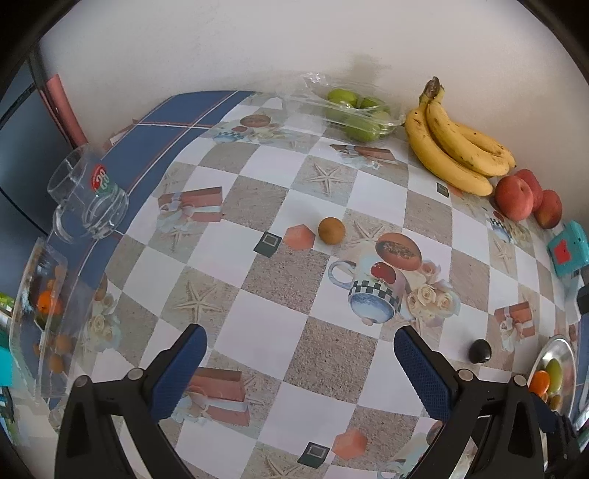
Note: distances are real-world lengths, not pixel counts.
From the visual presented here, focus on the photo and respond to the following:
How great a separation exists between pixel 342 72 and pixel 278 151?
220mm

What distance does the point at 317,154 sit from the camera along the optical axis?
10.58 inches

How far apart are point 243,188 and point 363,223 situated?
14.0 centimetres

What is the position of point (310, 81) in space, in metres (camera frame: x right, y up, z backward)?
(0.020, 0.305, -0.300)

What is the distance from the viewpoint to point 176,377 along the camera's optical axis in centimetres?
7.2

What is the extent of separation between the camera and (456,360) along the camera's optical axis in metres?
0.167

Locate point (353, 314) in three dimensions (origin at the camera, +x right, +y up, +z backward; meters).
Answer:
(0.048, -0.048, -0.191)

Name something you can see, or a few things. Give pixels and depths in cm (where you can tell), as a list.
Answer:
- plum (479,351): 15.3 cm
- glass mug (88,199)
- small brown fruit (331,230): 20.3 cm
- clear tray (41,313)

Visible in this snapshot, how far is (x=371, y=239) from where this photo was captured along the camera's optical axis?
8.71 inches

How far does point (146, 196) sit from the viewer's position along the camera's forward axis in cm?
25.2

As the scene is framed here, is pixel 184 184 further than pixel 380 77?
No

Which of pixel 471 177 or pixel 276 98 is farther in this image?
pixel 276 98

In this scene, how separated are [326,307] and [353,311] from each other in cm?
2.4

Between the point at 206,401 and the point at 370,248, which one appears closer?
the point at 206,401

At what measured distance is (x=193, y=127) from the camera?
31.7 cm

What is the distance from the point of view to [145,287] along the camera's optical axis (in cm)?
19.8

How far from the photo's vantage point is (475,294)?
0.635 ft

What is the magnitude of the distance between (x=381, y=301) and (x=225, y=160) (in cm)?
24.8
